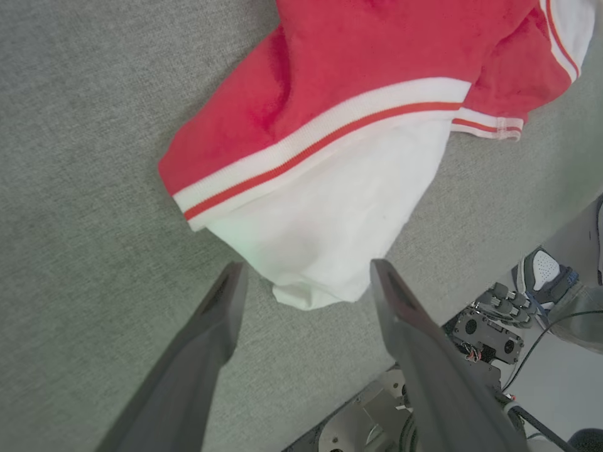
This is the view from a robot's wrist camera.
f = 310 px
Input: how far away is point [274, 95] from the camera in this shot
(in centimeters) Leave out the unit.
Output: 13.9
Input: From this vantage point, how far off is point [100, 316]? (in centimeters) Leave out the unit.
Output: 14.0
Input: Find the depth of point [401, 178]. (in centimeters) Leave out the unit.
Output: 14.8
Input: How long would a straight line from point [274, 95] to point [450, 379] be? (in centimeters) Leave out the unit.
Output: 12.6
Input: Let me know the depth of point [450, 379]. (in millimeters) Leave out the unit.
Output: 64
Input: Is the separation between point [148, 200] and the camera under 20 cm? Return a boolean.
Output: true
